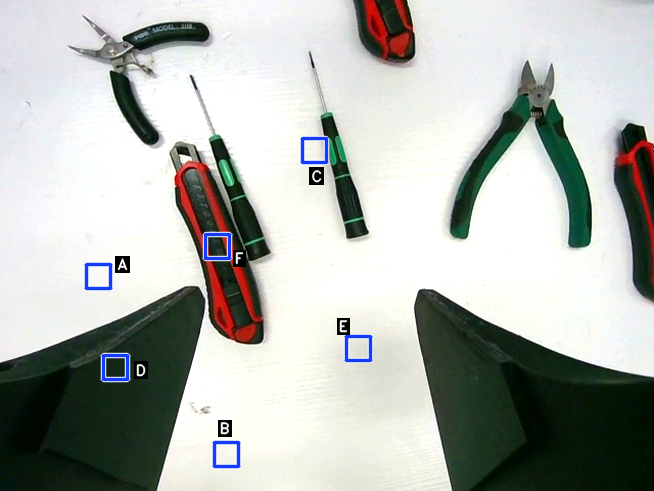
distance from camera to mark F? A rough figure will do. It's 296 mm away.
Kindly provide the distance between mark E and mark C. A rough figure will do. Looks like 162 mm.
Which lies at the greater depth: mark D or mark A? The farther one is mark A.
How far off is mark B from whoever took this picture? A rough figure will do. 324 mm from the camera.
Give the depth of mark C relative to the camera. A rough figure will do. Estimated at 311 mm.
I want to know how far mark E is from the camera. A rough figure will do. Approximately 327 mm.
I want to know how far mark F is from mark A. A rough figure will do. I get 97 mm.
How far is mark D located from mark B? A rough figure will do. My estimate is 274 mm.
